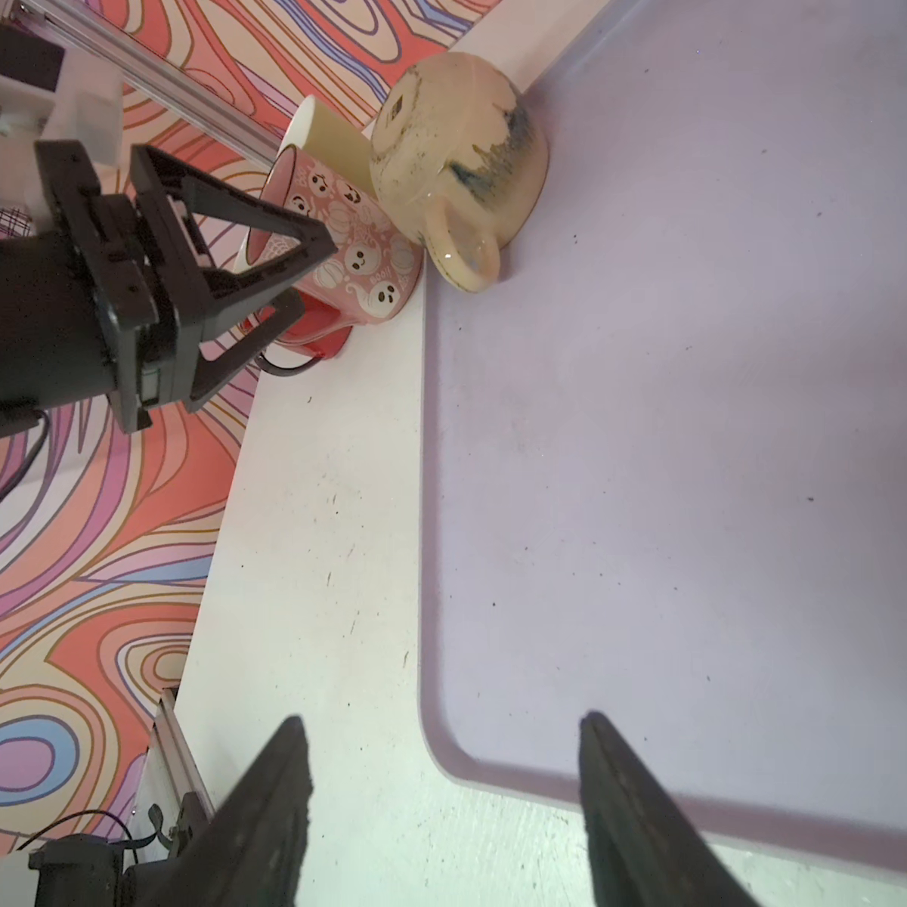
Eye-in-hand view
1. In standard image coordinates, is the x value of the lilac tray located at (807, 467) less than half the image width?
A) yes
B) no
B
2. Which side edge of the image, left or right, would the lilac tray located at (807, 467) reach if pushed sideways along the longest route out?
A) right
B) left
B
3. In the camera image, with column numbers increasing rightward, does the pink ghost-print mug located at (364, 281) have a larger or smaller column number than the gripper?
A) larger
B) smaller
B
